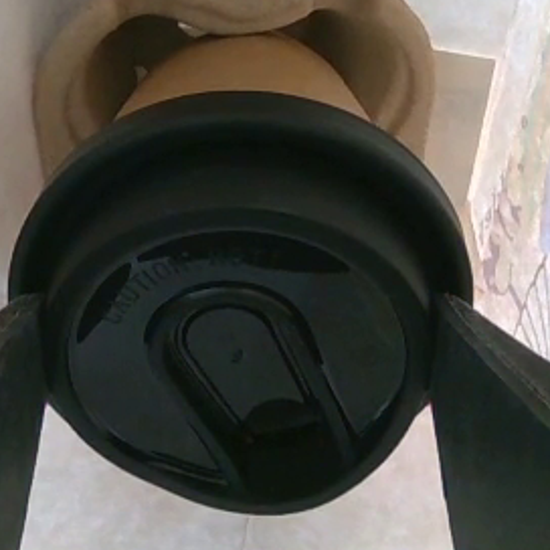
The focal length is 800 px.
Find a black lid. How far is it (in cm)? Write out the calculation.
Location: (239, 255)
Opposite edges: (40, 202), (428, 378)
Apparent size = sqrt((428 - 40)^2 + (378 - 202)^2) = 426 px
Real size ≈ 7.5 cm
Depth = focal length * real size / apparent size = 800 * 7.5 / 426 = 14.1 cm
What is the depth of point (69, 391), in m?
0.143
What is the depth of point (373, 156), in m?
0.133
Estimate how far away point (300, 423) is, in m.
0.147
